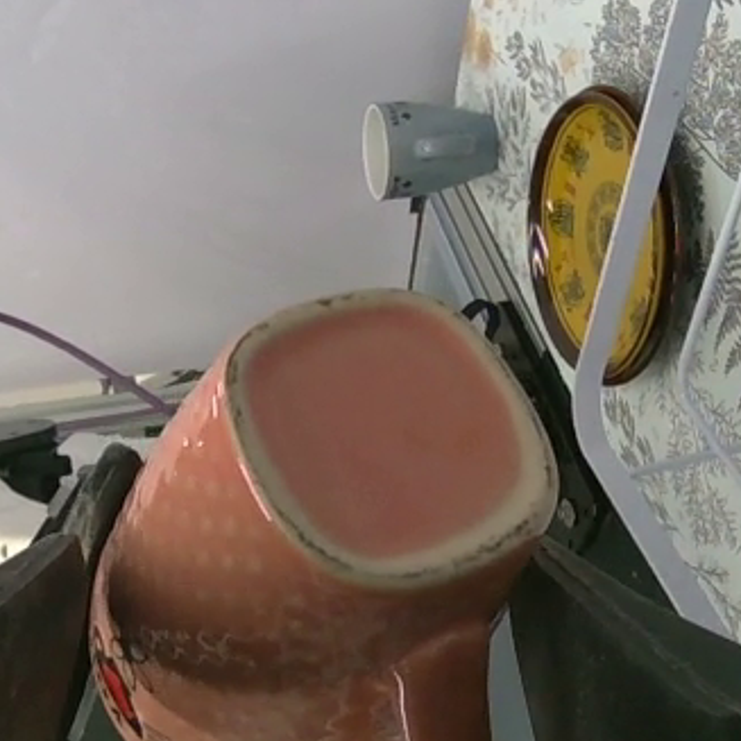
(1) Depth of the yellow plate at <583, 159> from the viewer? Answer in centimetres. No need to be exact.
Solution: around 50 centimetres
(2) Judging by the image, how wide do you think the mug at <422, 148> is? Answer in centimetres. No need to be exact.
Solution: around 6 centimetres
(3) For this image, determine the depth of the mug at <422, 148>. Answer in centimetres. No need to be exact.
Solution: around 63 centimetres
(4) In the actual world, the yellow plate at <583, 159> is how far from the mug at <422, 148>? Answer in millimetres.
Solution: around 159 millimetres
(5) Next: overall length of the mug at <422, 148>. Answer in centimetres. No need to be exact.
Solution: around 10 centimetres
